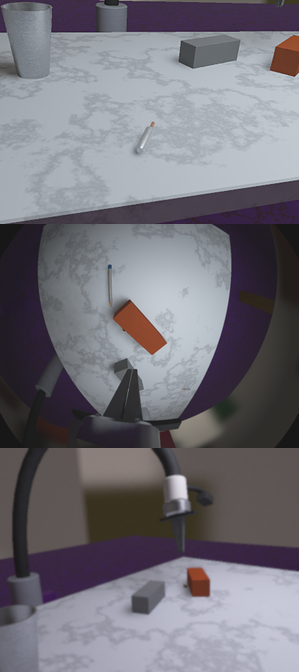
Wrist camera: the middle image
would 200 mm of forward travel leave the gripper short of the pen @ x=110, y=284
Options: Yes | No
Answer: No
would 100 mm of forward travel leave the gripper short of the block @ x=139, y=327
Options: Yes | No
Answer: No
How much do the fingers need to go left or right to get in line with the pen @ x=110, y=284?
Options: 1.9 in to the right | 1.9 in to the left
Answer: 1.9 in to the left
